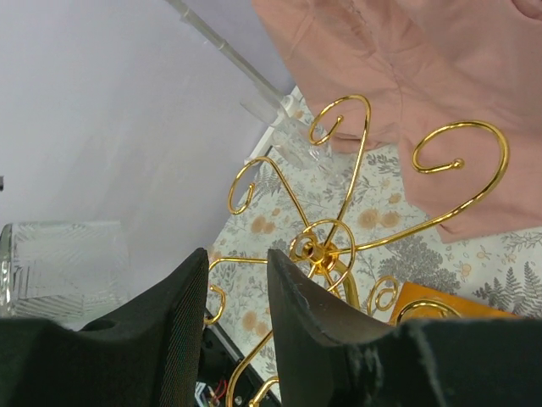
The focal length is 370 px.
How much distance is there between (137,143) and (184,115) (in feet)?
0.42

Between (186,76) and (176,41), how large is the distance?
0.246 feet

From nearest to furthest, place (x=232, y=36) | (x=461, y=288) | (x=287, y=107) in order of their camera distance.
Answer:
1. (x=461, y=288)
2. (x=232, y=36)
3. (x=287, y=107)

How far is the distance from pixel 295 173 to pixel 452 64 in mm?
453

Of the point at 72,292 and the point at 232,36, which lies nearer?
the point at 72,292

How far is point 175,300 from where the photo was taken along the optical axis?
8.7 centimetres

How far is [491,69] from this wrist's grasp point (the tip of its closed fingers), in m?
0.36

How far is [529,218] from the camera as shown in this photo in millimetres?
473

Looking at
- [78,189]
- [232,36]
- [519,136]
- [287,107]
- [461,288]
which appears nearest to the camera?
[519,136]

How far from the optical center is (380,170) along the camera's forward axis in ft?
2.23

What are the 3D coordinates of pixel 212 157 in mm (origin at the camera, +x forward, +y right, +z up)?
(915, -150, 116)

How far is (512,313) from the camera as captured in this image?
450mm

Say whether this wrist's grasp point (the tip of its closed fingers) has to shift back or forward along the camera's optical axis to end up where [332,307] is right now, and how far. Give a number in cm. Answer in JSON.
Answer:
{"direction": "back", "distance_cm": 6.2}

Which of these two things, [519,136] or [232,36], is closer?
[519,136]

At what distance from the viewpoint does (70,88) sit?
70.2cm

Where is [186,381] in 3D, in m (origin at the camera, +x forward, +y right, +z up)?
(0.090, -0.021, -0.045)

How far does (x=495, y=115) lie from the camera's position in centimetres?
44.5

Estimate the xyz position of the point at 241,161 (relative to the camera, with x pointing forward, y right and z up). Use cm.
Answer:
(96.6, -8.0, 11.0)

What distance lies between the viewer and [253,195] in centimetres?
91.1

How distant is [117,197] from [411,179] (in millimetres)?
614

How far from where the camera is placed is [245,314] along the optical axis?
74.1 cm

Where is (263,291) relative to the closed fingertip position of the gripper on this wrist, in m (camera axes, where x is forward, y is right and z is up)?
(0.589, -0.003, -0.156)

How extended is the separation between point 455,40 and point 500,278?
291 mm

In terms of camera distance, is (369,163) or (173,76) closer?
(369,163)

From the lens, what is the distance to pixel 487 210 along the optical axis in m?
0.50

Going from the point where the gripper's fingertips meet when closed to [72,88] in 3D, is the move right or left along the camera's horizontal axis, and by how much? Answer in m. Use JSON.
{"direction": "left", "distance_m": 0.387}

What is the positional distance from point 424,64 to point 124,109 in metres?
0.59
